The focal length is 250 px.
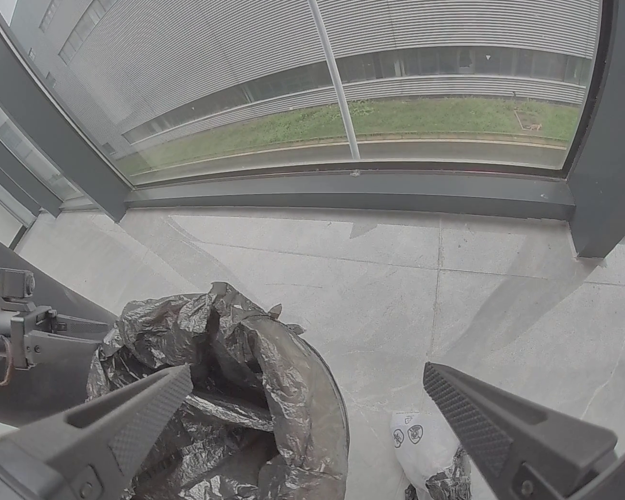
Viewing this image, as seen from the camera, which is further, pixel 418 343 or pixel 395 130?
pixel 395 130

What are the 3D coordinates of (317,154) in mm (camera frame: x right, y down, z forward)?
(12, -213, 539)

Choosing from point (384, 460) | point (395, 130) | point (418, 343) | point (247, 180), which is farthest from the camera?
point (247, 180)

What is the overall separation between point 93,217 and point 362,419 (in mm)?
1499

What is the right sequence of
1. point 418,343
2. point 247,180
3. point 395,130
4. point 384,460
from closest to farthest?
point 384,460 < point 418,343 < point 395,130 < point 247,180

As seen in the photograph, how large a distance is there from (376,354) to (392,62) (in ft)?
1.500

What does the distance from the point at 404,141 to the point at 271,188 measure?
0.313 meters

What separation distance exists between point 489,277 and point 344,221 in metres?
0.292

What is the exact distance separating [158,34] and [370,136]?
0.491 meters

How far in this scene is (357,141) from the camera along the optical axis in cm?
48.1

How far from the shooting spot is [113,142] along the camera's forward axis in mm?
684

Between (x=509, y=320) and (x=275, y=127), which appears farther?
(x=275, y=127)

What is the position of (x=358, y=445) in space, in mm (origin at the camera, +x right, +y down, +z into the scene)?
(66, 273, 294)

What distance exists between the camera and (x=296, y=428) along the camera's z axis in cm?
12.7

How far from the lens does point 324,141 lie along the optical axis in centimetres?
50.6

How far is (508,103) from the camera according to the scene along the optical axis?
310 mm

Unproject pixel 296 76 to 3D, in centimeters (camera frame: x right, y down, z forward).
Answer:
(-2.7, -31.5, 39.5)

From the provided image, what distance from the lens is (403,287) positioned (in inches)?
15.79

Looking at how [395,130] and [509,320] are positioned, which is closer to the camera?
[509,320]

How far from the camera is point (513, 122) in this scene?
33.0 centimetres

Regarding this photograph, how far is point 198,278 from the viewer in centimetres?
55.6

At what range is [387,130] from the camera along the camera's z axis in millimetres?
439

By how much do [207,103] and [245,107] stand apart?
0.099 m
